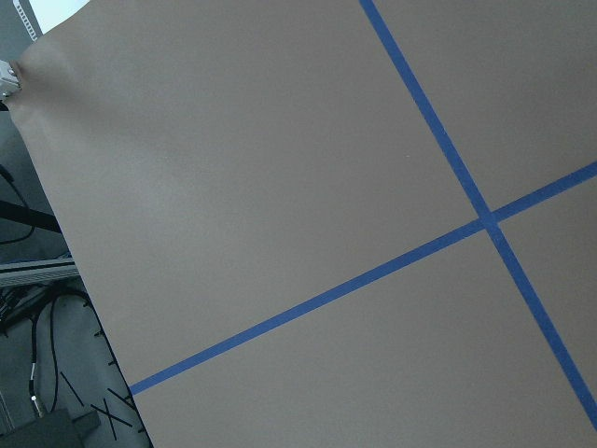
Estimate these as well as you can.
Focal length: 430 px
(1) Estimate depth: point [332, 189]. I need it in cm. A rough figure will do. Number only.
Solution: 39
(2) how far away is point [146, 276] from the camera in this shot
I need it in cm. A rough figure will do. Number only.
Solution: 45
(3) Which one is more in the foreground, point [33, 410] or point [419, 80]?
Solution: point [419, 80]
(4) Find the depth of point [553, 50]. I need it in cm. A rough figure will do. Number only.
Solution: 34
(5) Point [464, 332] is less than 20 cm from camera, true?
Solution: no
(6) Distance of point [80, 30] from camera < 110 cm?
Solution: yes
